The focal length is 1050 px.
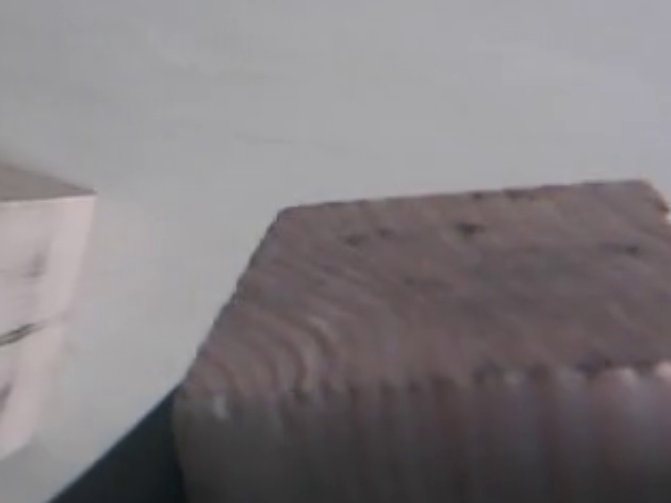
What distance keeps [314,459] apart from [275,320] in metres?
0.016

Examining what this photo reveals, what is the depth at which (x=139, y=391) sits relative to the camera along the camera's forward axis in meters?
0.351

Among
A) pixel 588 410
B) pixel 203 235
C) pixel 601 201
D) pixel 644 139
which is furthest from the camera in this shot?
pixel 203 235

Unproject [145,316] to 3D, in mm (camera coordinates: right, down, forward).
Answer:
(-59, 20, 349)

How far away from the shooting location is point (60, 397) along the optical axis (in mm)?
354

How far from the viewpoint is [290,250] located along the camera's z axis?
0.394 ft

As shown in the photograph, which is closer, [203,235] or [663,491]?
[663,491]

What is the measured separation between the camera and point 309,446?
0.298ft

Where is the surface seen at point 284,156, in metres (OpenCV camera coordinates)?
(-0.016, -0.030, 0.337)

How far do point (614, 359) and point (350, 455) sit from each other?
23mm

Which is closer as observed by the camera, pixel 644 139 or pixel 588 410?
pixel 588 410

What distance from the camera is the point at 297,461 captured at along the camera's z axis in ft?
0.300

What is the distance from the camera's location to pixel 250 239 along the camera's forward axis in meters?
0.341

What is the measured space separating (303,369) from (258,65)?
0.834 ft

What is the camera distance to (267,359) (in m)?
0.095

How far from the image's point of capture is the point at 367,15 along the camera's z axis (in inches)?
12.96

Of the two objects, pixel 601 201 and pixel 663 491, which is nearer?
pixel 663 491

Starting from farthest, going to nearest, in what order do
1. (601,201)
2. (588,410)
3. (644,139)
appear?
(644,139), (601,201), (588,410)

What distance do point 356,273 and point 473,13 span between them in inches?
9.04

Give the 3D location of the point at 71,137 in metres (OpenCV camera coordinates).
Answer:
(-0.083, -0.037, 0.346)

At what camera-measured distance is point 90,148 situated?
34.6 centimetres

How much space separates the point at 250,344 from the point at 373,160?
238 millimetres
